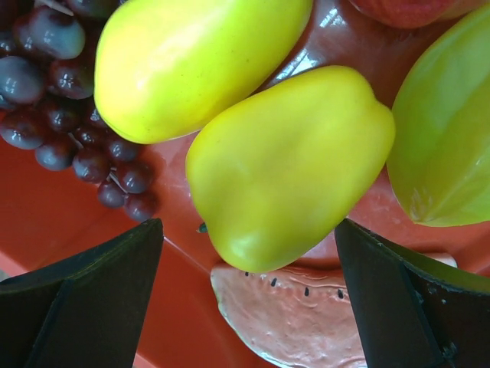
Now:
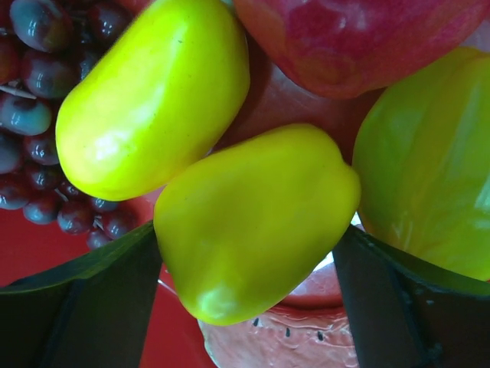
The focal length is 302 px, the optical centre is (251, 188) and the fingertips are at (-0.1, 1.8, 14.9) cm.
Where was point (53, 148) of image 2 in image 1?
[85, 77]
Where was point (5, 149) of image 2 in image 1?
[28, 76]
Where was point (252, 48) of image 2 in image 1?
out of view
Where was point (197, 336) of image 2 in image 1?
[209, 299]
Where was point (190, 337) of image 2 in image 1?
[202, 300]
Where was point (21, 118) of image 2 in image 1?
[55, 36]
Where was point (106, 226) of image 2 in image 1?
[121, 178]
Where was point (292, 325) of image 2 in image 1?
[312, 284]
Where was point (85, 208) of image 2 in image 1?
[102, 155]
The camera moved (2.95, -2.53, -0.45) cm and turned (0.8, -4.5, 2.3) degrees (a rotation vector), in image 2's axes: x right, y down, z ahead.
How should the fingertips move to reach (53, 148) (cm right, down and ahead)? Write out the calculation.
Same point in image 1: (85, 77)
Lens distortion: small
Corrected for the turn = (85, 77) rotated by (-0.8, 4.5, -2.3) degrees = (111, 92)
Parallax in x = 111 - 53 = 58 px
Pixels from centre = 111 - 251 = -140 px
Depth = (focal length × move right - pixels from centre × move ahead) / parallax = (302 × 2.95 - (-140) × (-0.45)) / 58 = (890.9 - 63) / 58 = 827.9 / 58 = 14.3 cm
Right of the camera = (x - centre x) × depth / focal length = (53 - 251) × 14.3 / 302 = -9.4 cm
Down from the camera = (y - centre y) × depth / focal length = (148 - 188) × 14.3 / 302 = -1.9 cm
From the fingertips = (right, down, depth) - fingertips = (-9.4, -1.9, 14.3) - (-0.1, 1.8, 14.9) = (-9.3, -3.7, -0.6) cm
Between the fingers? no
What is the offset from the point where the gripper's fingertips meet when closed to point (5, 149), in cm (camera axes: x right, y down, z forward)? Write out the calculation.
Same point in image 1: (28, 76)
Lens distortion: small
Corrected for the turn = (28, 76) rotated by (-0.8, 4.5, -2.3) degrees = (60, 95)
Parallax in x = 60 - 5 = 55 px
Pixels from centre = 60 - 251 = -191 px
Depth = (focal length × move right - pixels from centre × move ahead) / parallax = (302 × 2.95 - (-191) × (-0.45)) / 55 = (890.9 - 85.95) / 55 = 804.95 / 55 = 14.6 cm
Right of the camera = (x - centre x) × depth / focal length = (5 - 251) × 14.6 / 302 = -11.9 cm
Down from the camera = (y - centre y) × depth / focal length = (149 - 188) × 14.6 / 302 = -1.9 cm
From the fingertips = (right, down, depth) - fingertips = (-11.9, -1.9, 14.6) - (-0.1, 1.8, 14.9) = (-11.8, -3.7, -0.3) cm
Between the fingers? no
